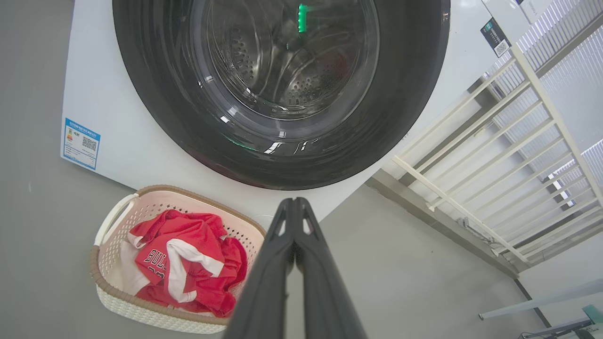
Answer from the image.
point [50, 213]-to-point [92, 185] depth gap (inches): 3.2
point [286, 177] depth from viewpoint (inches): 18.4
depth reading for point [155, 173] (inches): 20.1
